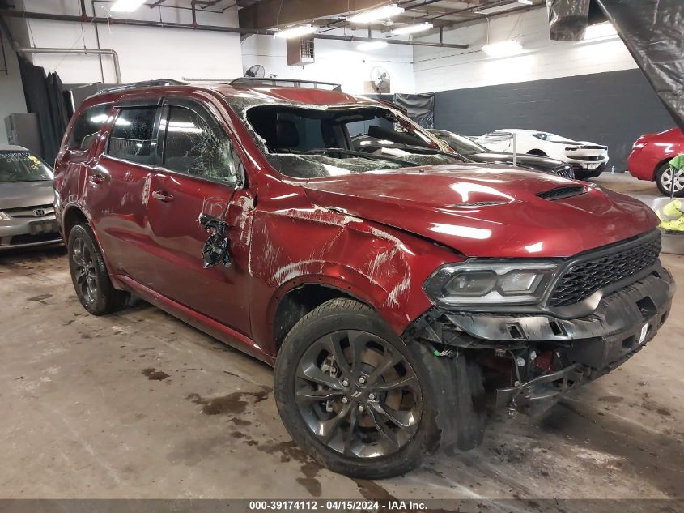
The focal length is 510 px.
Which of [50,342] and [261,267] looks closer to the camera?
[261,267]

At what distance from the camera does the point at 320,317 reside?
2100mm

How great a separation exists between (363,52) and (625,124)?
9.32 m

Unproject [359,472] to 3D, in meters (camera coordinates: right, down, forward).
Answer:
(0.07, 0.90, 2.11)

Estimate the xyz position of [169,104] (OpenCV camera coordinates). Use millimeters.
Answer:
(-1019, -895, 3000)

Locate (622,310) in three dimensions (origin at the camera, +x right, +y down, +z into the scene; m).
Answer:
(1.03, 0.20, 1.87)

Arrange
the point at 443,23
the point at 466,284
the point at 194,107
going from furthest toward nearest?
1. the point at 443,23
2. the point at 194,107
3. the point at 466,284

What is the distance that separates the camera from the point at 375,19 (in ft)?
36.4

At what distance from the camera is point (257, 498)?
6.82 feet

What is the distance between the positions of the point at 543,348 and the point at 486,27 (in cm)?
1848

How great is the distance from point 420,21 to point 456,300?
18.0 meters

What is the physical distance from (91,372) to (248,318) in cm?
138

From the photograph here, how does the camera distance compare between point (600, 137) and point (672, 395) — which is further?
point (600, 137)

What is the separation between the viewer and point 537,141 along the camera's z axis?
12.5m

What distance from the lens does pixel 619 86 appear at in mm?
14359

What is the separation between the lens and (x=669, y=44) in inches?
116

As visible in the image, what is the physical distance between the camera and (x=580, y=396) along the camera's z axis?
2.82m

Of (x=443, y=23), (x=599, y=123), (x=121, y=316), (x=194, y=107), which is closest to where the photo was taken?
(x=194, y=107)

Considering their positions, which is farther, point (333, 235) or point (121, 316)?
point (121, 316)

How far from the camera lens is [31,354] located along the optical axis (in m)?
3.54

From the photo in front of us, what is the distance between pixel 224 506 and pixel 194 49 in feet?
43.3

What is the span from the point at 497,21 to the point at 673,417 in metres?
17.5

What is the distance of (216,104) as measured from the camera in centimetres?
268
